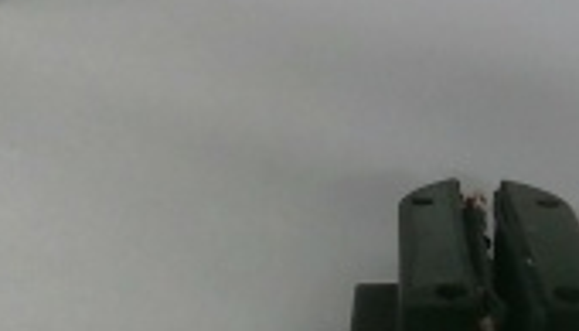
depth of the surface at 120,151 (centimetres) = 13.4
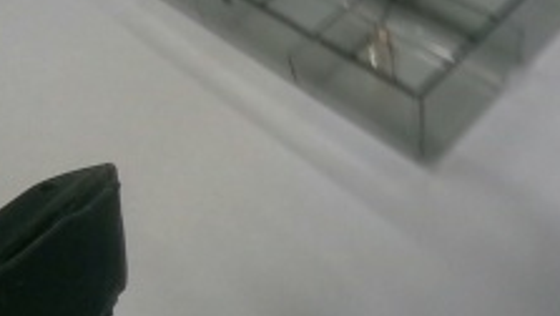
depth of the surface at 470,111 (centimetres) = 19.5
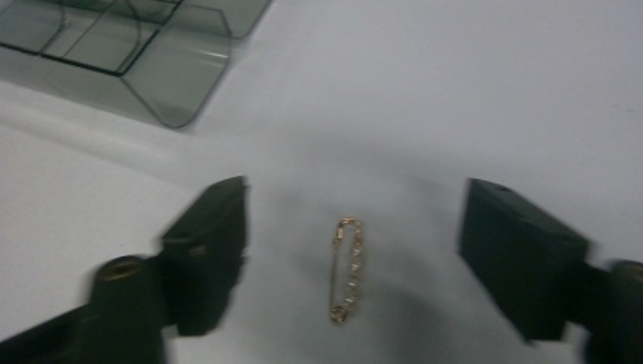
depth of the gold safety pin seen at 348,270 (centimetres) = 12.5
